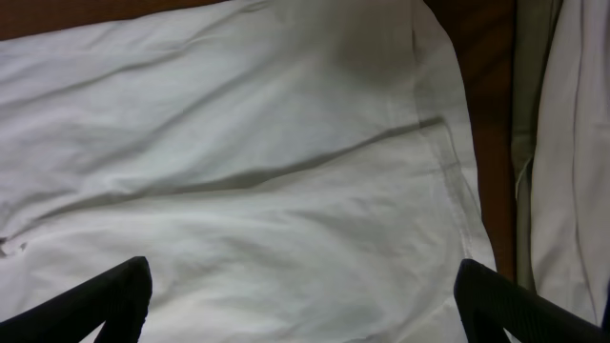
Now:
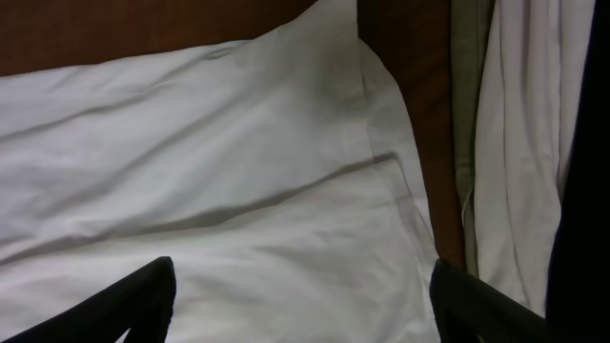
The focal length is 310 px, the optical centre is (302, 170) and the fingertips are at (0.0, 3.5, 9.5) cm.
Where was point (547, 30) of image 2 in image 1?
out of view
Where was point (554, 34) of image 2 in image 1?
out of view
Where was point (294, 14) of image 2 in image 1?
out of view
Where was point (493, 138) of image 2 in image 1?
[562, 102]
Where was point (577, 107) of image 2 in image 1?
out of view
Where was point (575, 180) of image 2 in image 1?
out of view
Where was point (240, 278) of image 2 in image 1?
[273, 242]
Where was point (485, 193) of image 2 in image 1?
[546, 164]
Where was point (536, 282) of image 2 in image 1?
[599, 263]
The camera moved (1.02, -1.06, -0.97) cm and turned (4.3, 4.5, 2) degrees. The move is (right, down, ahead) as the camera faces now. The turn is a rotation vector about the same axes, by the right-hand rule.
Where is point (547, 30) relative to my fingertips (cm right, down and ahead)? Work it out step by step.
Match in image 1: out of view, so can't triangulate
Depth by eye ~ 20.4 cm
Right of the camera ~ 16.4 cm
Down from the camera ~ -9.3 cm
From the fingertips = (right, down, depth) - fingertips = (16.4, -9.3, 20.4) - (0.0, 3.5, 9.5) = (16.4, -12.8, 10.9) cm
If I closed now, would that point be between the fingertips? no
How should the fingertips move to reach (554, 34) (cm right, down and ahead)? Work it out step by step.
Match in image 1: out of view, so can't triangulate
Depth by eye ~ 20.5 cm
Right of the camera ~ 16.9 cm
Down from the camera ~ -9.1 cm
From the fingertips = (right, down, depth) - fingertips = (16.9, -9.1, 20.5) - (0.0, 3.5, 9.5) = (16.9, -12.6, 11.0) cm
If I closed now, would that point be between the fingertips? no
